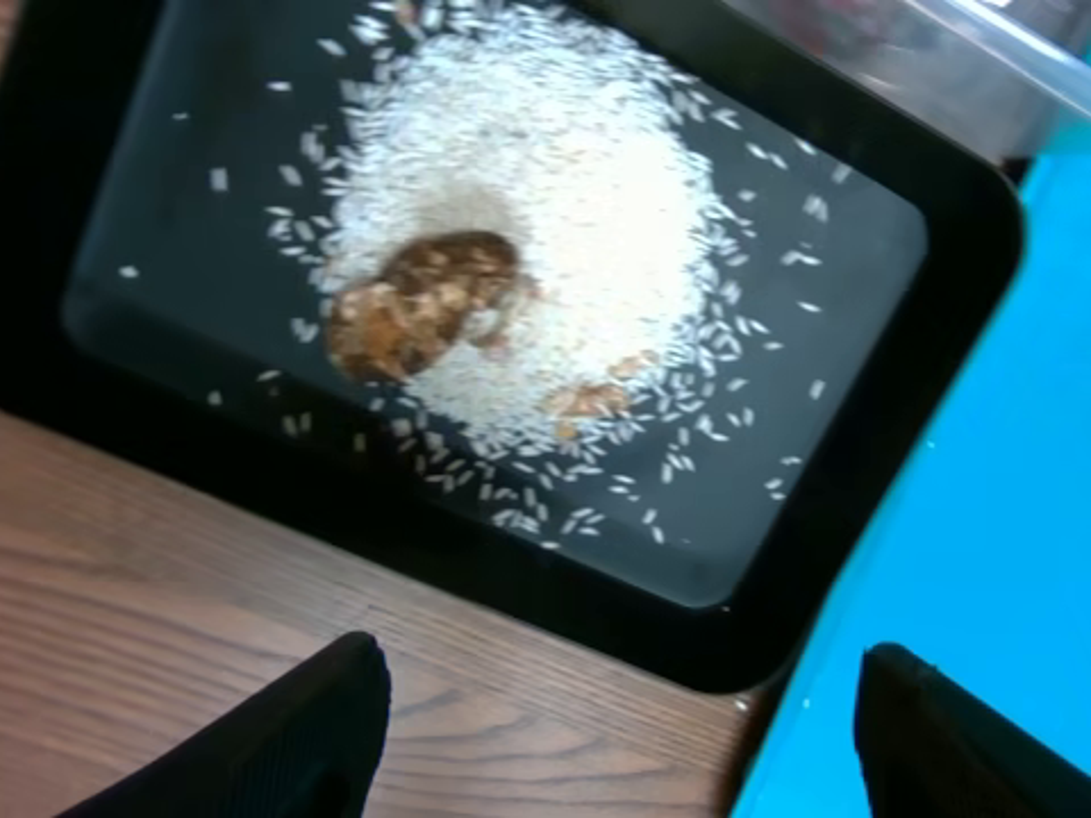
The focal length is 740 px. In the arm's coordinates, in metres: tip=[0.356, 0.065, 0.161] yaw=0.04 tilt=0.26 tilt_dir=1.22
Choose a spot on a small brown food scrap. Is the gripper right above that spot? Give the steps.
Small brown food scrap: at (444, 296)
Going straight down, the gripper lands at: (576, 408)
Offset right in the picture ≈ -0.039 m
Offset up in the picture ≈ 0.040 m
Picture right, in the arm's axes = (cos(yaw), sin(yaw)) = (cos(0.04), sin(0.04)) = (0.999, 0.040)
Picture up, in the arm's axes = (-sin(yaw), cos(yaw)) = (-0.040, 0.999)
Move = offset right × picture right + offset up × picture up = -0.039 × (0.999, 0.040) + 0.040 × (-0.040, 0.999) = (-0.041, 0.038) m
Goal = tip + move = (0.356, 0.065) + (-0.041, 0.038) = (0.315, 0.103) m
Length of the move = √((-0.041)² + 0.038²) = 0.056 m
Lined up (within 0.02 m)? 0.056 ≥ 0.02, so no
